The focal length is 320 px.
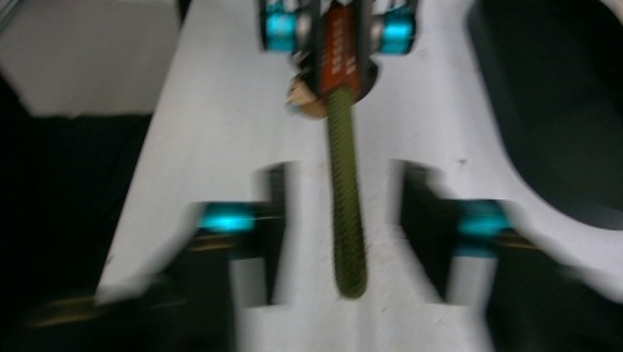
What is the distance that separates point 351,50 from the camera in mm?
112

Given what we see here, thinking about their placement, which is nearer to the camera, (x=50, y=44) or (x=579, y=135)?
(x=579, y=135)

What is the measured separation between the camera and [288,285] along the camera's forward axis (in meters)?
0.210

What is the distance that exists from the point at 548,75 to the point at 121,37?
1515mm

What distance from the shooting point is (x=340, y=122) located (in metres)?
0.086

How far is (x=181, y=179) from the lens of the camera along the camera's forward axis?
0.239 meters

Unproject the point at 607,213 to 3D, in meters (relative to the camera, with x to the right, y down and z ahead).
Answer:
(0.217, 0.028, 0.232)

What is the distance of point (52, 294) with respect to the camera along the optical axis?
1.157 ft

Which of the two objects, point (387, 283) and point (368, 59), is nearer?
point (368, 59)

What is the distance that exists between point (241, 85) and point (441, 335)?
0.249 metres

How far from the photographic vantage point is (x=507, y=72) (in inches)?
12.81

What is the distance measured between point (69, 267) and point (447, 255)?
1.445 feet

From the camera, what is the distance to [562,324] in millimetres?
51

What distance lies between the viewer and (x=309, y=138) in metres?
0.266

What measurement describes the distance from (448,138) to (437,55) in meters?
0.106

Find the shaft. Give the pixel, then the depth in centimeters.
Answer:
[347,220], 7.8 centimeters

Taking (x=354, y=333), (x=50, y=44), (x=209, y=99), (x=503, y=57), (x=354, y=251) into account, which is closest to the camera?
(x=354, y=251)

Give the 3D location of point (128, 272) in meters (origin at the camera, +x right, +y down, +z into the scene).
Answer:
(-0.118, 0.062, 0.205)
